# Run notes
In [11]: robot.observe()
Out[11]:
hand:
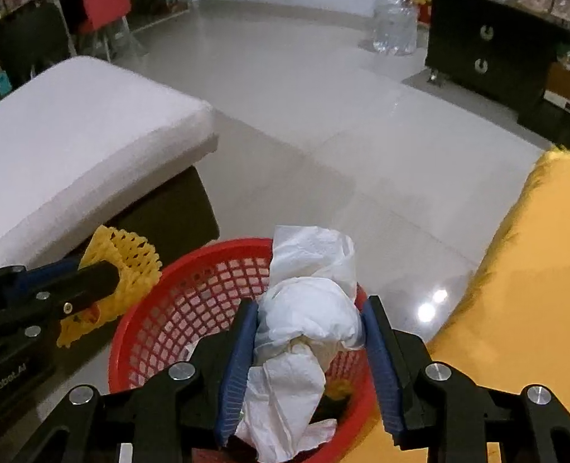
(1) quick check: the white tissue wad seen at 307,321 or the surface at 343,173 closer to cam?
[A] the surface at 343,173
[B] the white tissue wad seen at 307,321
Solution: B
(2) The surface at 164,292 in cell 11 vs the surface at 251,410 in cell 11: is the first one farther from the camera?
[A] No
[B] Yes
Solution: B
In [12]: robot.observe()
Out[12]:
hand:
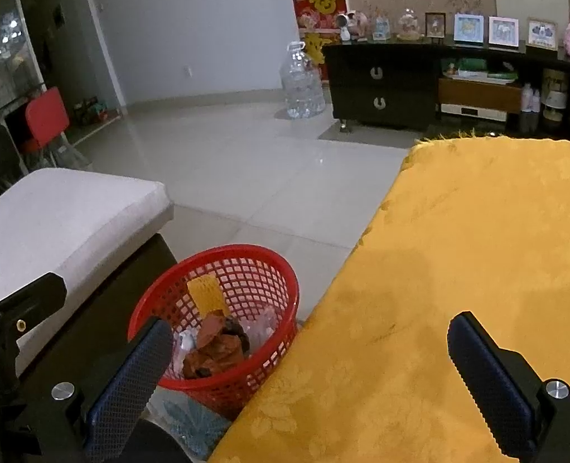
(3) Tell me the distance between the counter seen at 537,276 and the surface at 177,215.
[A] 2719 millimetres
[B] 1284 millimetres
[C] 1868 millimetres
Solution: B
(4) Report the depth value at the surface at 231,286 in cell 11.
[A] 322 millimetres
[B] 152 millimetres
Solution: A
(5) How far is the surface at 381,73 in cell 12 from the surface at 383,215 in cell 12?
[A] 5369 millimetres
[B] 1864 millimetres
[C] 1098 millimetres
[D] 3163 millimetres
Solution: C
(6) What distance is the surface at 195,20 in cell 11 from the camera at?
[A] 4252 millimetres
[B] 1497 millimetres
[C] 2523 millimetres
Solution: C
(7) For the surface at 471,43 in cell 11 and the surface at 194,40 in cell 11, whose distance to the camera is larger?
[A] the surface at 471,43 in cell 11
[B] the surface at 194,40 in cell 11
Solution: B
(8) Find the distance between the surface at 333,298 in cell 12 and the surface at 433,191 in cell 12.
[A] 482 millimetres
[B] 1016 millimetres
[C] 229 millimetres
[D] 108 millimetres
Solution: C
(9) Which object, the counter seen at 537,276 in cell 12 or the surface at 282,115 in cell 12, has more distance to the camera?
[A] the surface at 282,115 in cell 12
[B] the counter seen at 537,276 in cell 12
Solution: A
